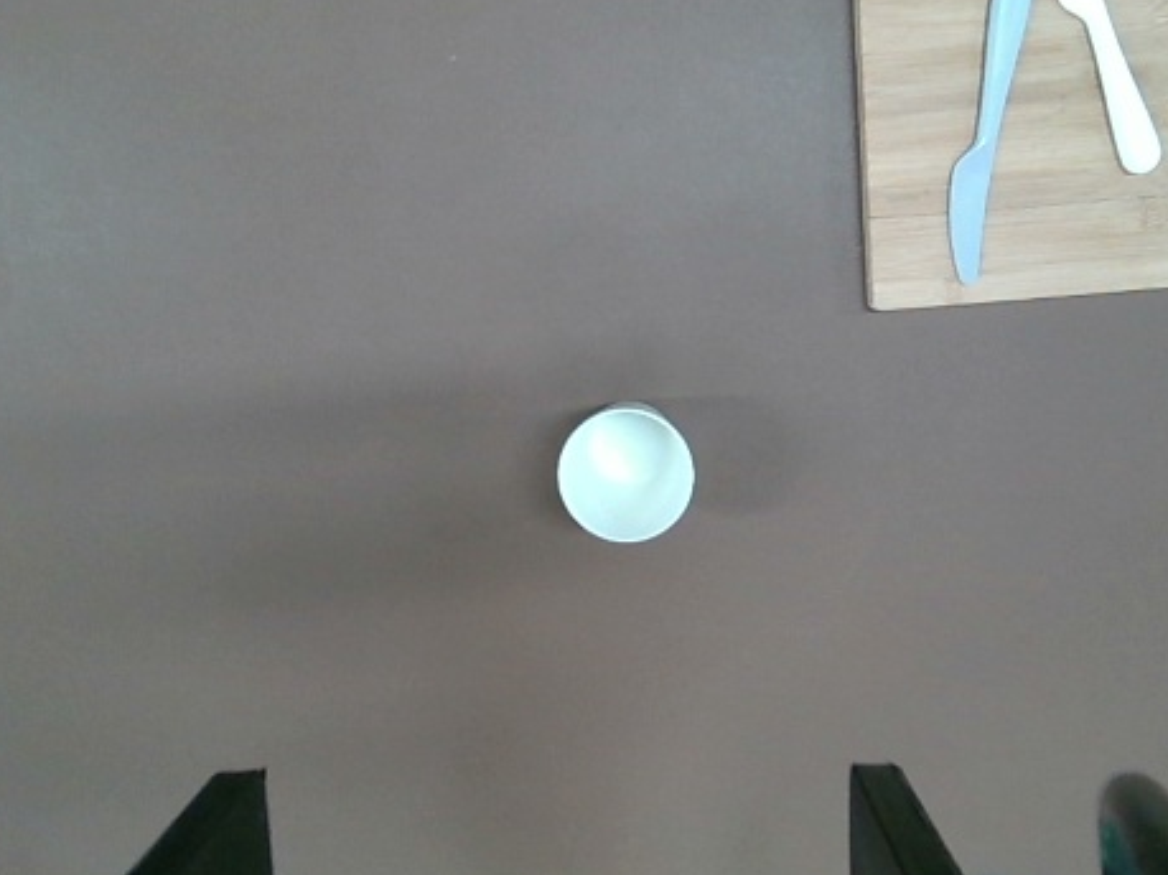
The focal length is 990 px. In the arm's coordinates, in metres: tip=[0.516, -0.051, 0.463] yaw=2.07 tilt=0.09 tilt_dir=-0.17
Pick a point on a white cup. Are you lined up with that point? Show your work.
White cup: at (627, 471)
Spot straight below the gripper: (641, 378)
Offset right in the picture ≈ -0.008 m
Offset up in the picture ≈ -0.048 m
Picture right, in the arm's axes = (cos(yaw), sin(yaw)) = (cos(2.07), sin(2.07)) = (-0.479, 0.878)
Picture up, in the arm's axes = (-sin(yaw), cos(yaw)) = (-0.878, -0.479)
Move = offset right × picture right + offset up × picture up = -0.008 × (-0.479, 0.878) + (-0.048) × (-0.878, -0.479) = (0.046, 0.016) m
New position = tip + move = (0.516, -0.051) + (0.046, 0.016) = (0.562, -0.035) m
Distance to move = √(0.046² + 0.016²) = 0.049 m
Lined up (within 0.02 m)? 0.049 ≥ 0.02, so no
